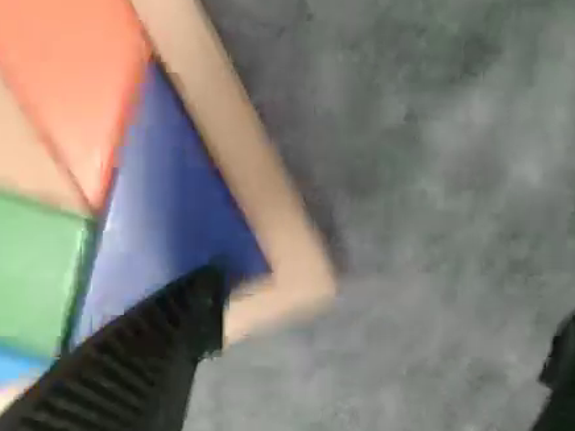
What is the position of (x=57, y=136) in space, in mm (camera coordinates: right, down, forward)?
(-46, -16, 116)

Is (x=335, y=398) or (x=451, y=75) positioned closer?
(x=451, y=75)

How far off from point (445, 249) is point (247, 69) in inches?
2.25

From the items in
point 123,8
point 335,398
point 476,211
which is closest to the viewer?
point 123,8

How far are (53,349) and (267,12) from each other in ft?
0.284

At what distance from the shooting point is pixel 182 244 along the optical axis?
0.404 ft

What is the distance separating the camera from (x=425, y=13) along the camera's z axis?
0.111 metres

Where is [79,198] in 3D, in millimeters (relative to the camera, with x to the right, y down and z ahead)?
(-42, -3, 120)

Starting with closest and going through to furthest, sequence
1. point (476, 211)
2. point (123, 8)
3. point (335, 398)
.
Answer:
point (123, 8), point (476, 211), point (335, 398)

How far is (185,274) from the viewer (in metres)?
0.123

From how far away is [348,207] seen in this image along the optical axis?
0.127 meters

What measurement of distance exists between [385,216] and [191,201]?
4.1cm

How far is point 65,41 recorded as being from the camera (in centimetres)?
10.7

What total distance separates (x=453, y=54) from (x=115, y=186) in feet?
0.232

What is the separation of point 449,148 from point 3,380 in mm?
111

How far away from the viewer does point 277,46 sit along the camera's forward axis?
114mm

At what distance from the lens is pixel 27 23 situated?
0.349ft

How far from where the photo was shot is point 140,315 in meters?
0.108

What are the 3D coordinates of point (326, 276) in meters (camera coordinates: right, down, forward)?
(0.008, 0.013, 0.125)

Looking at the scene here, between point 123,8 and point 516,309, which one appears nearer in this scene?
point 123,8

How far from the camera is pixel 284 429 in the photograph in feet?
0.495

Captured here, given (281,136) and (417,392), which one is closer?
(281,136)
